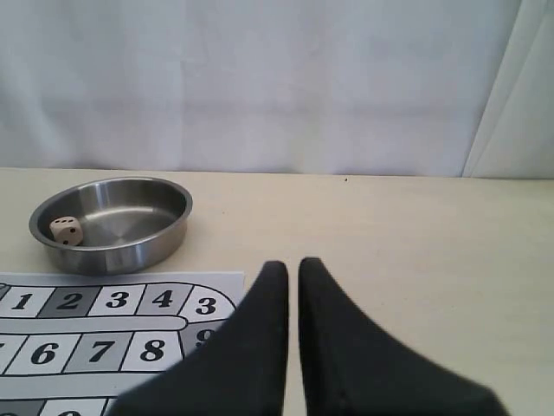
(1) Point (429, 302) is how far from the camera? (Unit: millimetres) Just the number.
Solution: 437
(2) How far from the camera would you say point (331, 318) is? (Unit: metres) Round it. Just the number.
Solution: 0.08
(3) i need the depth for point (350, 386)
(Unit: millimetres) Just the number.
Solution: 57
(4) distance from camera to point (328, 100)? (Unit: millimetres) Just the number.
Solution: 664
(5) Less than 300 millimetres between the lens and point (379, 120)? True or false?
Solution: false
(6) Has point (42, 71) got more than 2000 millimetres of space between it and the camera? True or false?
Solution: false
